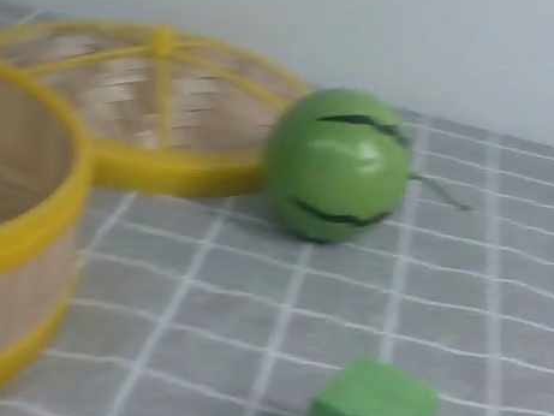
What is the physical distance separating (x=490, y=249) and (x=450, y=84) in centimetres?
15.5

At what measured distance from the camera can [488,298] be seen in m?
0.549

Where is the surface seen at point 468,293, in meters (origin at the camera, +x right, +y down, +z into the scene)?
(0.096, 0.043, 0.550)

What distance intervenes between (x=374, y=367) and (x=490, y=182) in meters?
0.306

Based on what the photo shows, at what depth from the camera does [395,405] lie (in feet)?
1.272

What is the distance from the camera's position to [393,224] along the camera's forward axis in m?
0.607

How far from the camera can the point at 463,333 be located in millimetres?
515

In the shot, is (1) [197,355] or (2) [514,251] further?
(2) [514,251]

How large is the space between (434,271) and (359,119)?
0.093 metres

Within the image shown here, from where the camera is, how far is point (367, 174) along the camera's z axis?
0.525m

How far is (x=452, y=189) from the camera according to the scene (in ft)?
2.174

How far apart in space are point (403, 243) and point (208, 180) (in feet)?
0.361

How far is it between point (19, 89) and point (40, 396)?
5.69 inches

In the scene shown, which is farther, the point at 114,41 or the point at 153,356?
the point at 114,41

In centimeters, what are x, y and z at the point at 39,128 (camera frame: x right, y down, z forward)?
(-10.3, -3.5, 47.1)

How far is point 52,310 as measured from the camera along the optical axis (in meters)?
0.428

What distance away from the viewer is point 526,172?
70.9cm

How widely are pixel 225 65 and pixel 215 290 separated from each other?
168mm

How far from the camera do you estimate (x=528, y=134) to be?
0.723 meters

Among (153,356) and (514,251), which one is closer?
(153,356)

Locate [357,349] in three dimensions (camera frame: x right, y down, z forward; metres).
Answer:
(0.036, 0.063, 0.484)
